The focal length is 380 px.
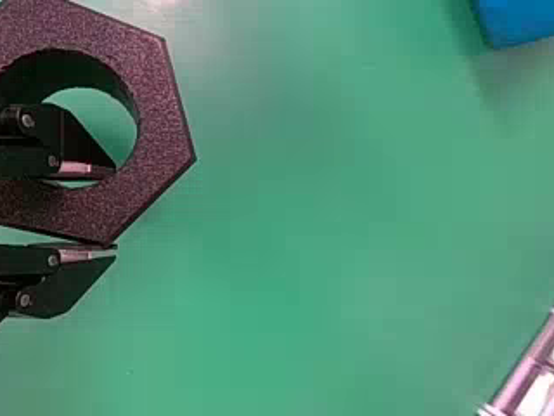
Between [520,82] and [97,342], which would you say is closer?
[97,342]

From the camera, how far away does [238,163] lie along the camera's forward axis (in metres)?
0.283

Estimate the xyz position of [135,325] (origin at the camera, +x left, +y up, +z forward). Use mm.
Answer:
(101, -83, 262)

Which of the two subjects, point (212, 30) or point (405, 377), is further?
point (405, 377)

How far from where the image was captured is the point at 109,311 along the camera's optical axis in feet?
0.830

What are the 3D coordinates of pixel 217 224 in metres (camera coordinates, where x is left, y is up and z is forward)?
(0.045, -0.012, 0.281)

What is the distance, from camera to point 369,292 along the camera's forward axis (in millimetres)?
356

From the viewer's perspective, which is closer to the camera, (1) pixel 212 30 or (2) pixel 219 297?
(1) pixel 212 30

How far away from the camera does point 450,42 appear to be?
14.34 inches

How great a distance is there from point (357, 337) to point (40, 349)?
261 mm

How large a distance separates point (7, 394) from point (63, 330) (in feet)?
0.164

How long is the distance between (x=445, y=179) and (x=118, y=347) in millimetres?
335

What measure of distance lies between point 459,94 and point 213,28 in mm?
255

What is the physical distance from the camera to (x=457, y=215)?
15.67 inches

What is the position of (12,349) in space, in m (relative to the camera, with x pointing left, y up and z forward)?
(0.167, -0.089, 0.229)

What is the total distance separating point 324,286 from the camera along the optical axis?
33.1cm

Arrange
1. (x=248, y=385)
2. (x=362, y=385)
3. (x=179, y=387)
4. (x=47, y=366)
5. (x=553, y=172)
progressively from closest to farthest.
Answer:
1. (x=47, y=366)
2. (x=179, y=387)
3. (x=248, y=385)
4. (x=362, y=385)
5. (x=553, y=172)

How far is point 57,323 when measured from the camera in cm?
23.9

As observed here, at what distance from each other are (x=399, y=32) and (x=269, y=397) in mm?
341

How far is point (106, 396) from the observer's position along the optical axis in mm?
257

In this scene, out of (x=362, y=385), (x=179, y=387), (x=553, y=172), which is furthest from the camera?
(x=553, y=172)

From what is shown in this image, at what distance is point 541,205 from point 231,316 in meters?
0.406

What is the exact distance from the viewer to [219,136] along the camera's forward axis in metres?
0.274
